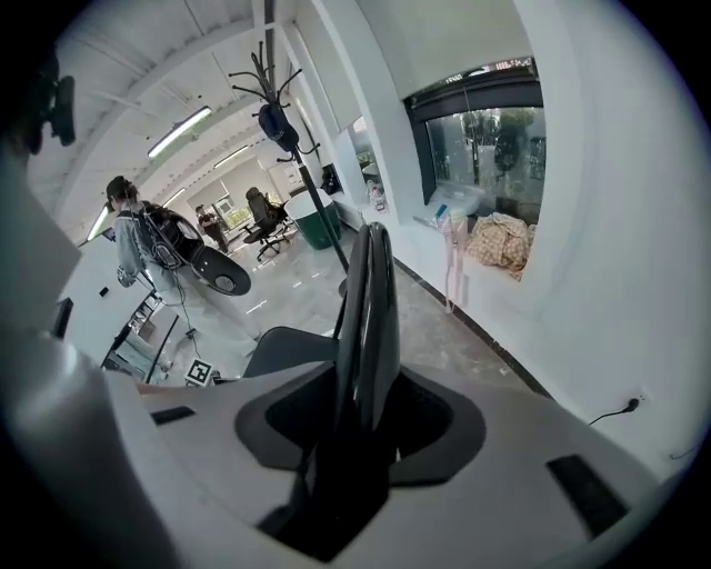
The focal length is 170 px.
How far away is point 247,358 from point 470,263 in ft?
5.523

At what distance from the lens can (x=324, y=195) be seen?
7.573 feet

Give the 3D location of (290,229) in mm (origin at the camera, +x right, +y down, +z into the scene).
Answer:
(-1418, -1104, 3396)

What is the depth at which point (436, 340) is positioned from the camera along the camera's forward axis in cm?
86.7

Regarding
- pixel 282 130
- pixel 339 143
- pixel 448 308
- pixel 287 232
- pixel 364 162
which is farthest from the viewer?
pixel 287 232

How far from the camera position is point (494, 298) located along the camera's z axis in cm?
59.3

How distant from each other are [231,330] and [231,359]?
0.373 meters

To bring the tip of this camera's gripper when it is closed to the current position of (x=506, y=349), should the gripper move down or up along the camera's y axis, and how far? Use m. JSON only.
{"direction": "down", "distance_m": 0.271}

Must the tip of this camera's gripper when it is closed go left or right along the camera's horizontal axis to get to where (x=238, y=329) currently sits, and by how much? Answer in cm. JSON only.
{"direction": "left", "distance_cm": 92.7}

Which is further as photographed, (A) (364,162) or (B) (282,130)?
(A) (364,162)

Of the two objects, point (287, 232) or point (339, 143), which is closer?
point (339, 143)

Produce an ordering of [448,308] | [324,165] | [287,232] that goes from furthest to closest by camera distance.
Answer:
[287,232] > [324,165] > [448,308]

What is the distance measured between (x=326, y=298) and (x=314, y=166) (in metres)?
2.695

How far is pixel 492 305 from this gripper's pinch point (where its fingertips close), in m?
0.793

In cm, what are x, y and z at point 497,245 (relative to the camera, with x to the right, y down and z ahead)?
(51.9, -13.2, 50.7)

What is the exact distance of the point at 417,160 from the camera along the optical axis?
2.816 ft

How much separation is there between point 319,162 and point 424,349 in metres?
3.399

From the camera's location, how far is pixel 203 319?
0.903 meters

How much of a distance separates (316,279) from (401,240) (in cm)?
96.3

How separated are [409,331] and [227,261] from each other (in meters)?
1.237

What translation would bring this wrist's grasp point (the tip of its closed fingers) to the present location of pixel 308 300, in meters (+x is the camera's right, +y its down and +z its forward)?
(-0.433, 0.129, 1.389)

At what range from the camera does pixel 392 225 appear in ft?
3.804

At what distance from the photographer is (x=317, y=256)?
2.117 m

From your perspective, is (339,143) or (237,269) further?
(339,143)

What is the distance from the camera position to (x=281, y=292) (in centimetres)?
175.2

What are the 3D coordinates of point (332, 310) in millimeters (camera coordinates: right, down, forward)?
(-186, 236, 1300)

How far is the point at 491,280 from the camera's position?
57.8cm
